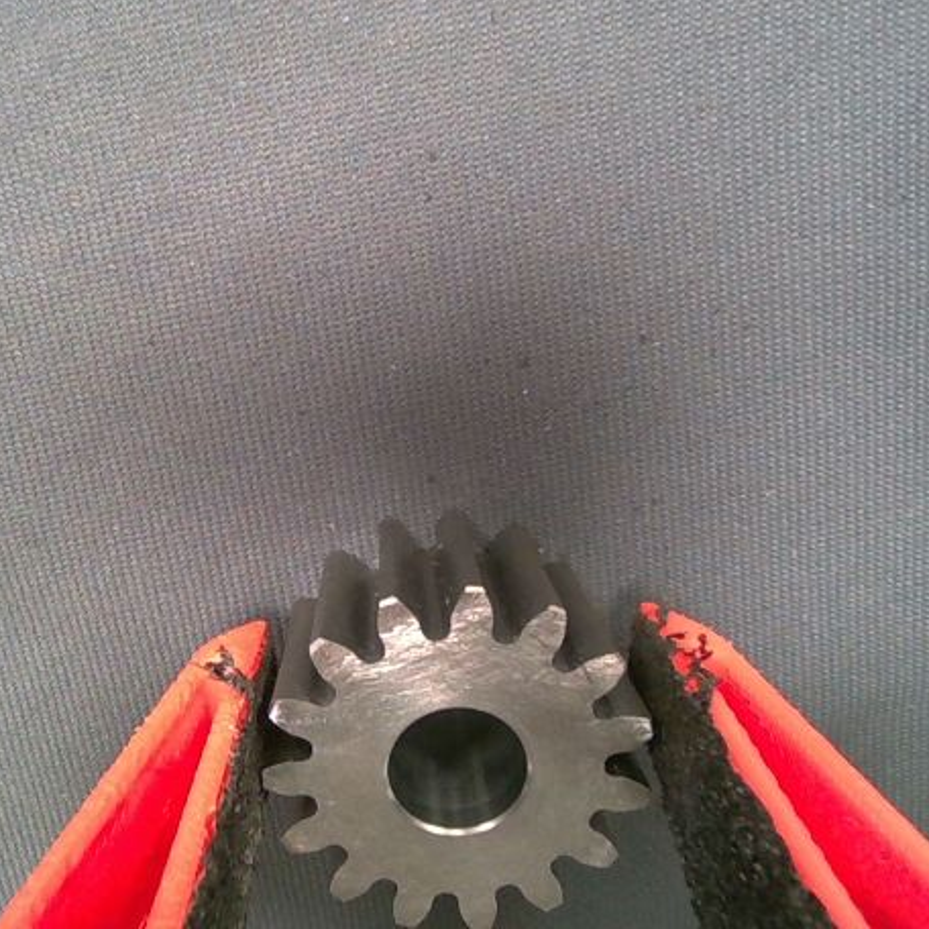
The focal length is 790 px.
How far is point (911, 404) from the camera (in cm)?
10.3
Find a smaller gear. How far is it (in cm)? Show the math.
Position in the image: (455, 756)
Edge pixels: (271, 709), (647, 731)
Span in pixels = √((647 - 271)² + (731 - 709)²) = 377 px
Actual span ≈ 3.8 cm
Depth = focal length × actual span / span in pixels = 790 × 3.8 / 377 = 8.0 cm
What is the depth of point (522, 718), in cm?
7.9
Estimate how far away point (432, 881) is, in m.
0.084
